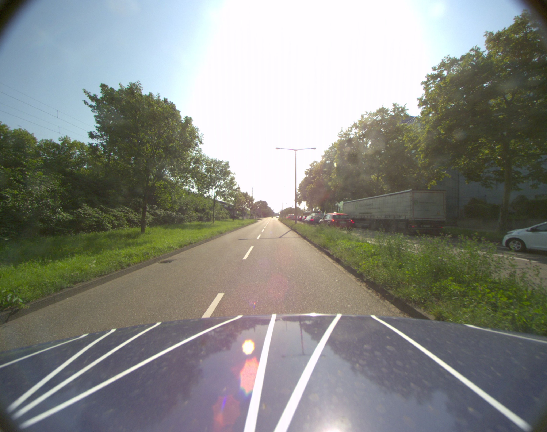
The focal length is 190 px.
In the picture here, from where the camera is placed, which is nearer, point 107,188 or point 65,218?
point 65,218

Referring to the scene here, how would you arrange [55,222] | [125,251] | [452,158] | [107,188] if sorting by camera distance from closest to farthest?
[125,251] < [55,222] < [452,158] < [107,188]

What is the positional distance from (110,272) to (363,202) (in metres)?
22.2

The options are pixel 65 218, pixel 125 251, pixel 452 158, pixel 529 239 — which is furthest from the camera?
pixel 452 158

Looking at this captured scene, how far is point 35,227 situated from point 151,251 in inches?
237

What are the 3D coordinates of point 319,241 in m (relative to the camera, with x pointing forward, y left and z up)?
(9.15, -2.15, -1.13)

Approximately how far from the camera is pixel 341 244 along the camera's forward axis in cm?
787

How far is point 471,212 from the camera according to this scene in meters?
23.6

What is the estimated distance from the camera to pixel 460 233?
14.4 metres

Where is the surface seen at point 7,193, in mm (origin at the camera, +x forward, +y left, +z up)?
(8274, 11523, 1062)

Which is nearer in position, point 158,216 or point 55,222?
point 55,222

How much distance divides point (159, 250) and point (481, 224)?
3170 centimetres

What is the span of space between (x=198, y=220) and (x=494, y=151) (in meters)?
31.2

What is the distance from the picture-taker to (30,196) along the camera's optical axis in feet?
32.7

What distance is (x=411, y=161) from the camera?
24.2 m

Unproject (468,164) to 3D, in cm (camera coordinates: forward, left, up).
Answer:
(1546, -1563, 431)

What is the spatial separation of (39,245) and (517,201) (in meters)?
39.1

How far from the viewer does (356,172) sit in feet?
92.4

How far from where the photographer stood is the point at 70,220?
35.1ft

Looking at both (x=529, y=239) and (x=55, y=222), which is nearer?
(x=529, y=239)

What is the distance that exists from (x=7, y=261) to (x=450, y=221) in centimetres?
3829

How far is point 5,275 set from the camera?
4.50 metres

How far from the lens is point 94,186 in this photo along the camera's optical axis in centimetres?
1637
